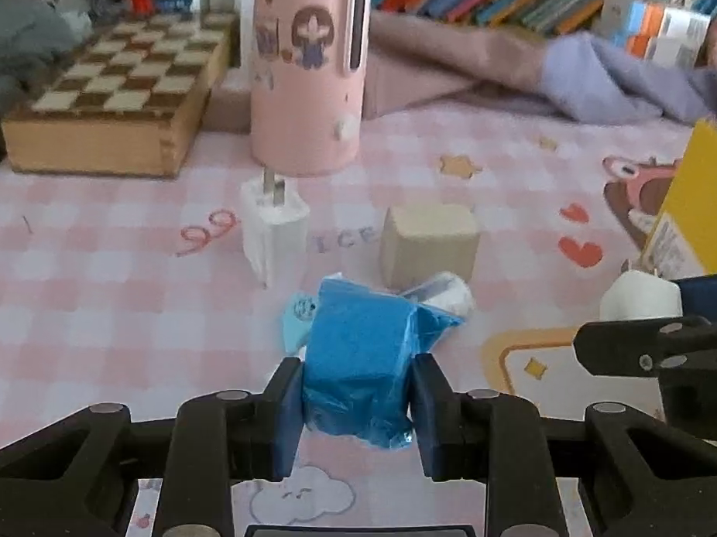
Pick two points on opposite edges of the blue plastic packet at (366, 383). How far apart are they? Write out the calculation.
Physical span ≈ 3.9 cm
Edge pixels: (351, 434), (393, 295)
Span in the image = √((393 − 351)² + (434 − 295)²) = 145 px
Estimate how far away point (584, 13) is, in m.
0.648
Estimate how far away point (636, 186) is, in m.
0.477
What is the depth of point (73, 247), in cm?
34.5
